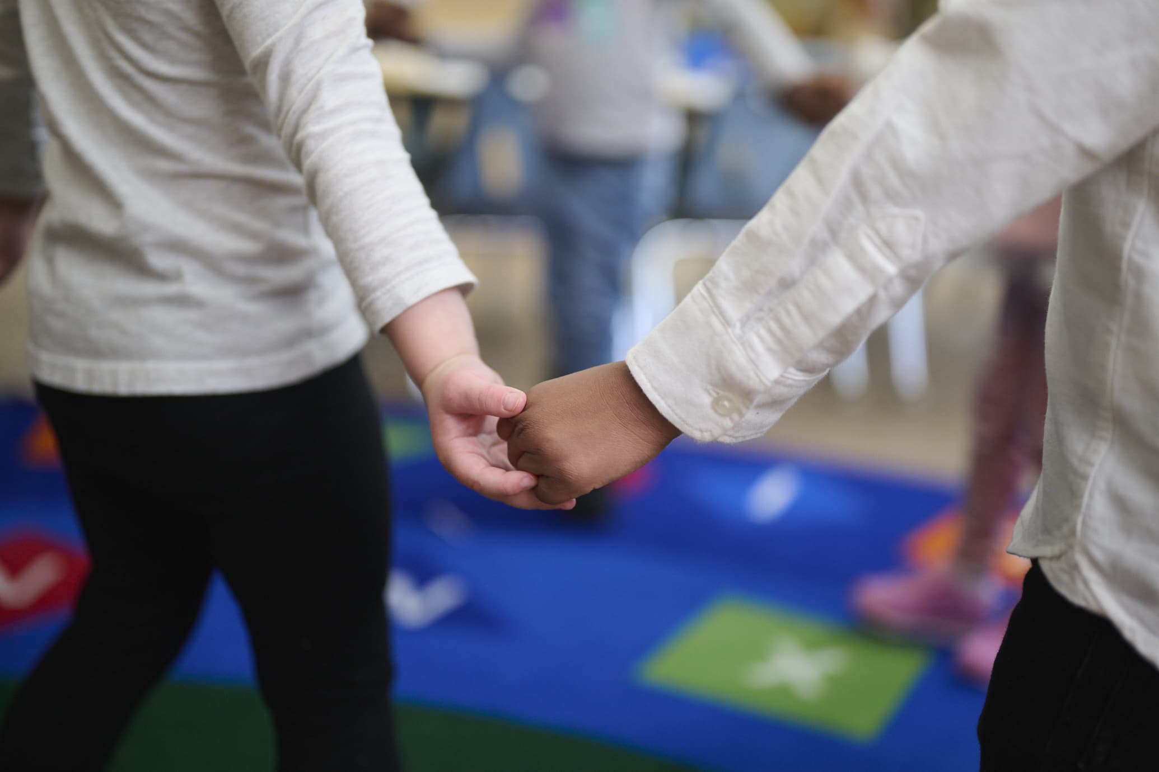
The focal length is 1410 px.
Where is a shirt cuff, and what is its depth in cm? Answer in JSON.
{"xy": [710, 376], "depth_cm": 78.9}
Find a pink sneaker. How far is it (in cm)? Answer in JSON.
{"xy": [923, 605], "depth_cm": 140.1}
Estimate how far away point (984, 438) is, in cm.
136.4
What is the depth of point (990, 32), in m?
0.744
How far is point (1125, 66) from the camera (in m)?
0.731
